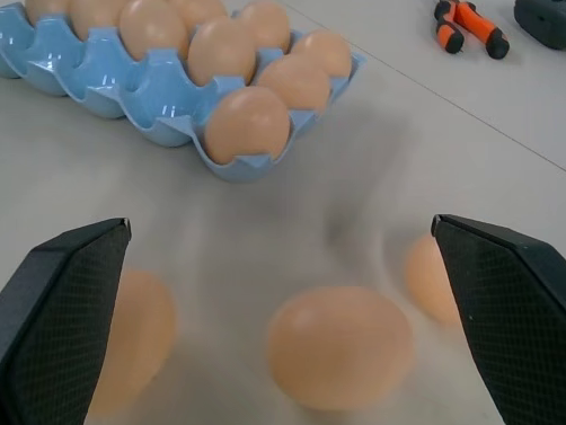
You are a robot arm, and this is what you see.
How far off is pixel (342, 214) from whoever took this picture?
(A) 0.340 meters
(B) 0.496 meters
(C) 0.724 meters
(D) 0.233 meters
D
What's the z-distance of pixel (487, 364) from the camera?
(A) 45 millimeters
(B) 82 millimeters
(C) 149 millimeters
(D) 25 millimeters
B
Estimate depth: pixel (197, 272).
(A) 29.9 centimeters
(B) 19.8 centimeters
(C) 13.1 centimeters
B
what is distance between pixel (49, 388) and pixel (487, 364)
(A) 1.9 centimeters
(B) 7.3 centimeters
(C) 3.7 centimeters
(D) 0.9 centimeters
B
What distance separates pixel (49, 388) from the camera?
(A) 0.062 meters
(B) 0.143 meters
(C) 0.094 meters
A
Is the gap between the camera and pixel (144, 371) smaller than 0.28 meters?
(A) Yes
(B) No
A
